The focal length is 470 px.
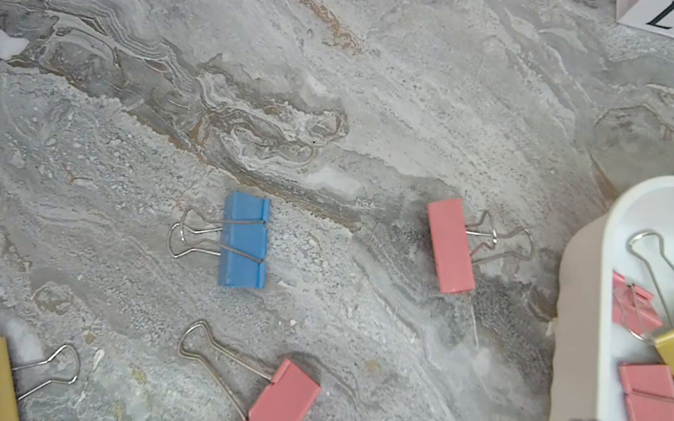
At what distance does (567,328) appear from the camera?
0.26 meters

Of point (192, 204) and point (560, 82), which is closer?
point (192, 204)

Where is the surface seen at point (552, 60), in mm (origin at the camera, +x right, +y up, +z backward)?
(153, 100, -326)

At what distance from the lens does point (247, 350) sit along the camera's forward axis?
27.1 centimetres

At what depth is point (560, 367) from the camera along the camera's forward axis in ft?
0.87

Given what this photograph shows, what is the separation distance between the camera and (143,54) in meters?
0.30

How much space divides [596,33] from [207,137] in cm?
28.5

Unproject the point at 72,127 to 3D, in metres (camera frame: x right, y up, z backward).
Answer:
(-0.164, 0.049, -0.291)

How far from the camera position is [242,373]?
0.27 m

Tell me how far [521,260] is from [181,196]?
21.3 centimetres

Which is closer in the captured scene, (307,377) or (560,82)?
(307,377)

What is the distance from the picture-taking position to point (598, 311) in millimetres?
228

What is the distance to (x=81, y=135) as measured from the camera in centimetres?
29.0

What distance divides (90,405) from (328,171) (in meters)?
0.18

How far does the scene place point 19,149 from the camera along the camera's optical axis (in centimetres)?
28.5

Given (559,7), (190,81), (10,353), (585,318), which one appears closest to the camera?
(585,318)

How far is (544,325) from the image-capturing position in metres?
0.29

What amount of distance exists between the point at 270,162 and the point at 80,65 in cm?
13.7

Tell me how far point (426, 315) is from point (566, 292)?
0.08m

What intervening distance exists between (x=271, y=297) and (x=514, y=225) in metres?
0.16

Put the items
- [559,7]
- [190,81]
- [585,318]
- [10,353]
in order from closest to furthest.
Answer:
[585,318] → [10,353] → [190,81] → [559,7]

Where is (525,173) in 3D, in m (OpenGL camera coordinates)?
(0.124, 0.023, -0.307)

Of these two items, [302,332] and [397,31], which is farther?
[397,31]
